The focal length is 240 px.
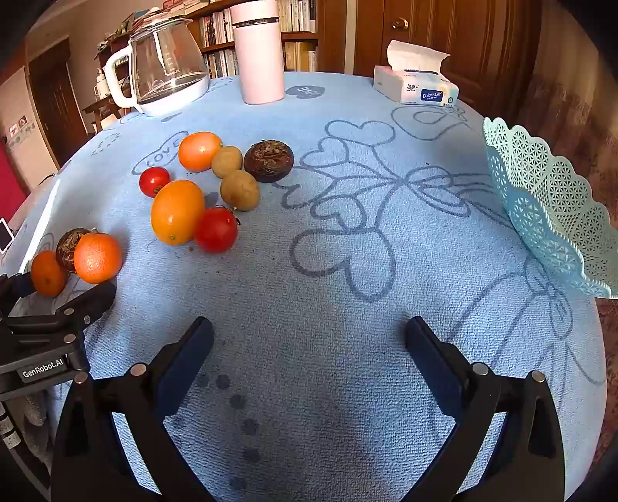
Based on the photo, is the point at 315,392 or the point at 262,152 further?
the point at 262,152

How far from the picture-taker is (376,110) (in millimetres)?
263

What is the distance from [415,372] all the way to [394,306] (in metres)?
0.037

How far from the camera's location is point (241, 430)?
0.081 m

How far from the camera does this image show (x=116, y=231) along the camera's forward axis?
0.152 metres

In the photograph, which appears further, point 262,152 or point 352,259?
point 262,152

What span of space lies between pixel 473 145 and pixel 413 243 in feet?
0.704

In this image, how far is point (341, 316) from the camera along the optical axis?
114 millimetres

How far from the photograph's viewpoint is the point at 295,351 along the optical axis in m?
0.104

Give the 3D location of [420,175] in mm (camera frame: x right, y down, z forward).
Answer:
(98, -66, 181)

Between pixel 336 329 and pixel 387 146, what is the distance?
0.182 m

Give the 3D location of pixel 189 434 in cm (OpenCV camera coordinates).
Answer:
(-5.4, 8.4, 7.6)

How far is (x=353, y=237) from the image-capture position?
0.468 feet

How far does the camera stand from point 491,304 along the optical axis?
11.1cm

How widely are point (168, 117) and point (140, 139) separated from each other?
67mm

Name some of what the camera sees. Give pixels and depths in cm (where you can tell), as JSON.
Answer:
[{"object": "tissue pack", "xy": [415, 87], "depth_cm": 27.0}, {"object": "glass kettle", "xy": [162, 66]}, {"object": "pale blue lattice basket", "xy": [549, 205]}, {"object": "pink bottle", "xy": [258, 54], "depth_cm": 22.8}]

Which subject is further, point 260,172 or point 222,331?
point 260,172

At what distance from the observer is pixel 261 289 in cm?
12.4
